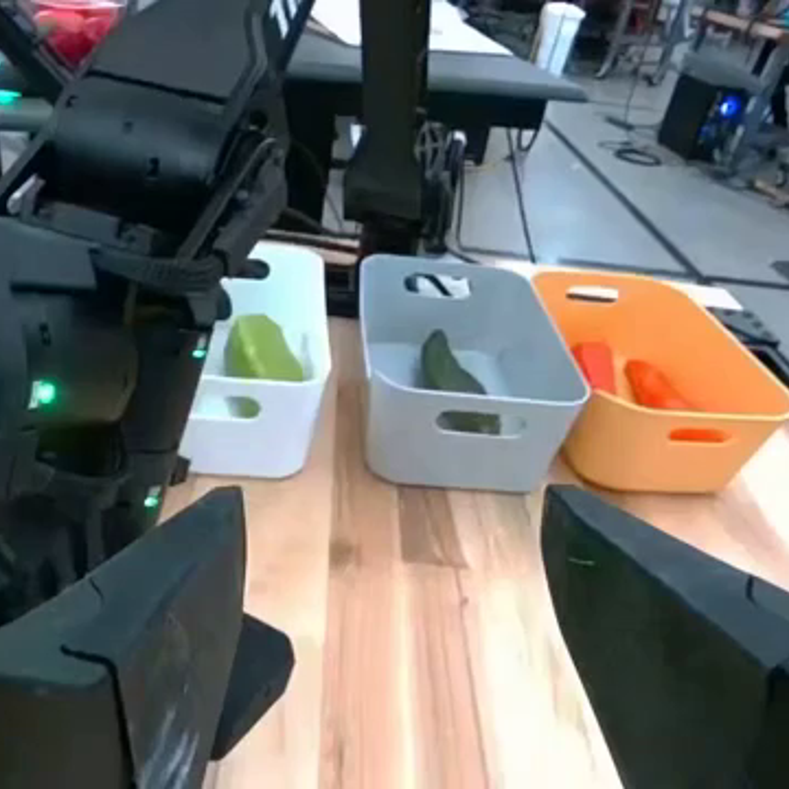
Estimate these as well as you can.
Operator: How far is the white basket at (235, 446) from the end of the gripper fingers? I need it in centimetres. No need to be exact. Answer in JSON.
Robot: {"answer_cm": 34}
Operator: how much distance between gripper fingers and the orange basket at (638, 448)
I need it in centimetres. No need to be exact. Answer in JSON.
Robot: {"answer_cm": 40}
